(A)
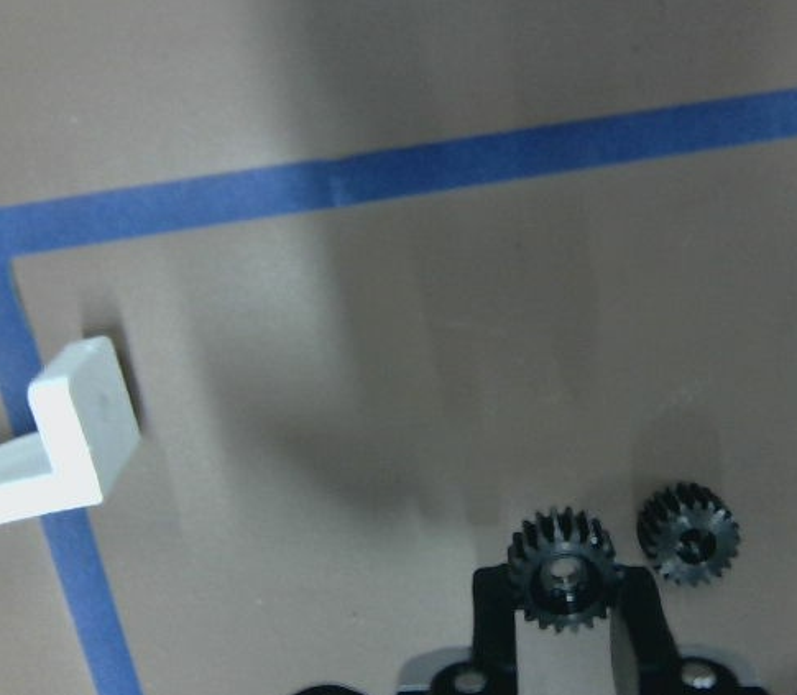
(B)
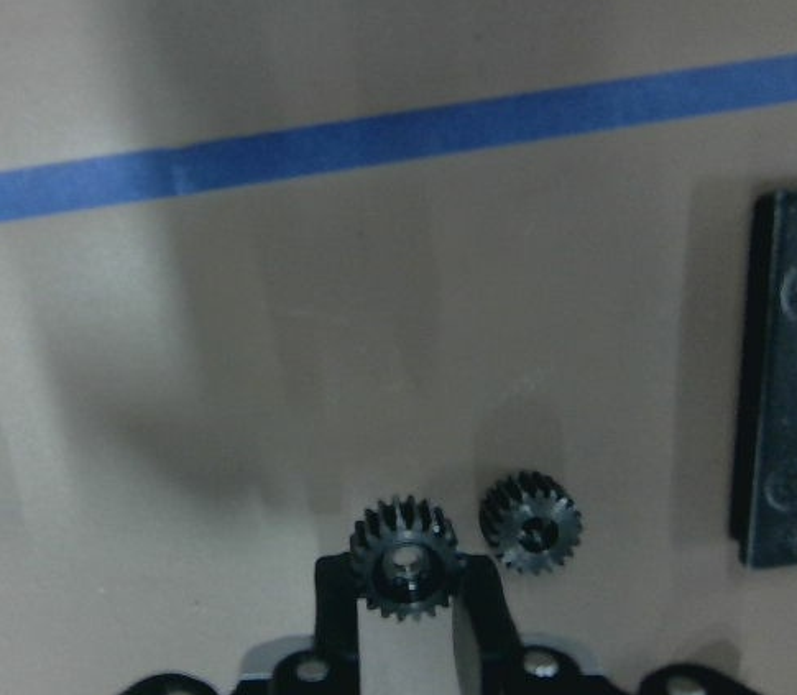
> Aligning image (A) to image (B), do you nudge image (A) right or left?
left
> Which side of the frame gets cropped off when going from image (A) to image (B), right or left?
left
